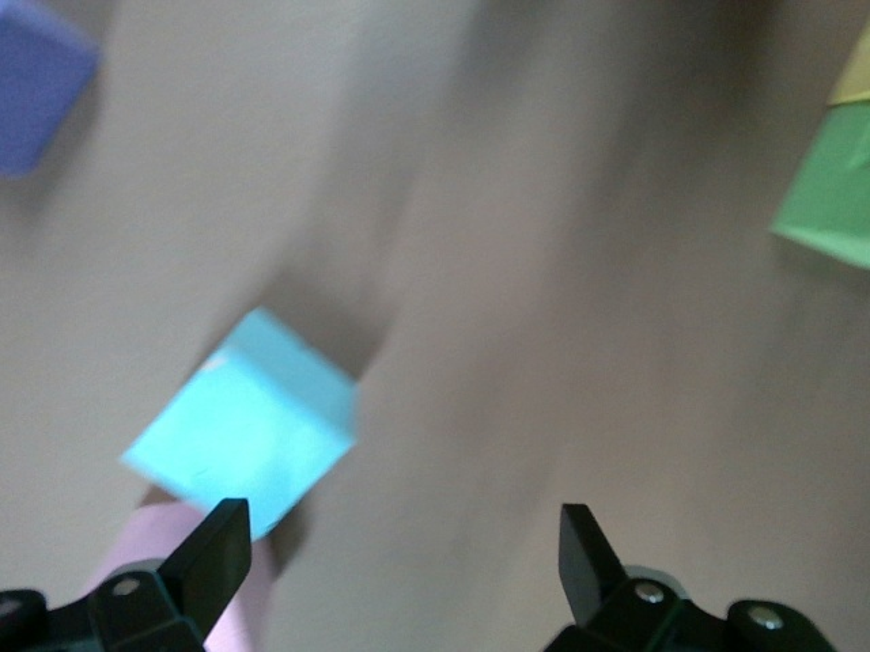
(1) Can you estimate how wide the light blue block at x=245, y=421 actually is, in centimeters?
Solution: 8.3 cm
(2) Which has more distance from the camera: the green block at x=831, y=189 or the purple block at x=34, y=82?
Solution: the green block
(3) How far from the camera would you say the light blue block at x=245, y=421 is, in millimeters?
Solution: 196 mm
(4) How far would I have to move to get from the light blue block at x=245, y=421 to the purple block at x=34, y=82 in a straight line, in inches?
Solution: 5.6 in
